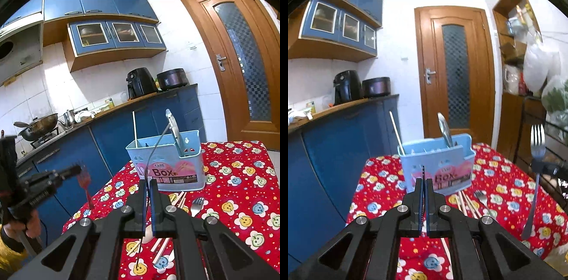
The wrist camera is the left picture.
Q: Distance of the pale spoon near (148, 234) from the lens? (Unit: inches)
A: About 8.8 inches
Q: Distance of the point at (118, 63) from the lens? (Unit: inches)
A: About 52.9 inches
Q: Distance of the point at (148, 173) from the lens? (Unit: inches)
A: About 13.9 inches
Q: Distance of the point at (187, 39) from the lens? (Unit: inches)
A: About 44.1 inches
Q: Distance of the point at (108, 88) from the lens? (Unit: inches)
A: About 51.4 inches
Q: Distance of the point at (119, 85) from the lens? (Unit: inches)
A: About 53.9 inches
